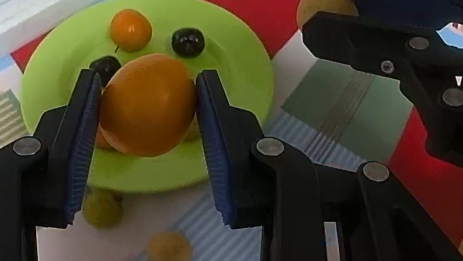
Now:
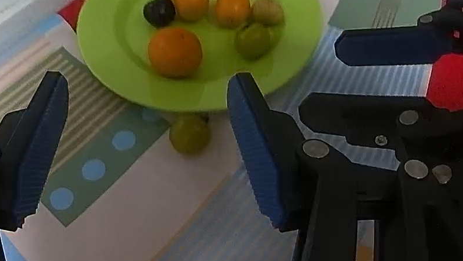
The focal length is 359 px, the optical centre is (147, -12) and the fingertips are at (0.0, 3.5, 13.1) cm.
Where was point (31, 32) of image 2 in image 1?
out of view
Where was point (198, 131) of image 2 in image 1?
[109, 208]
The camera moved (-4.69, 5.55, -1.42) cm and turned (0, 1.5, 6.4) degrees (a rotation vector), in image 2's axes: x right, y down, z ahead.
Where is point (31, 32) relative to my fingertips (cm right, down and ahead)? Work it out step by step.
Same point in image 1: out of view, so can't triangulate
Estimated depth ~ 32.7 cm
Right of the camera ~ -11.0 cm
Down from the camera ~ 4.2 cm
From the fingertips = (right, down, depth) - fingertips = (-11.0, 4.2, 32.7) - (0.0, 3.5, 13.1) = (-11.0, 0.7, 19.6) cm
Between the fingers? no
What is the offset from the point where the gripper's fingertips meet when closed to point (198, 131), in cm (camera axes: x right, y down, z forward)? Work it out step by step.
Same point in image 1: (109, 208)
Lens distortion: too large to triangulate
Estimated depth ~ 21.8 cm
Right of the camera ~ 3.3 cm
Down from the camera ~ 9.3 cm
From the fingertips = (right, down, depth) - fingertips = (3.3, 9.3, 21.8) - (0.0, 3.5, 13.1) = (3.3, 5.8, 8.7) cm
Between the fingers? no
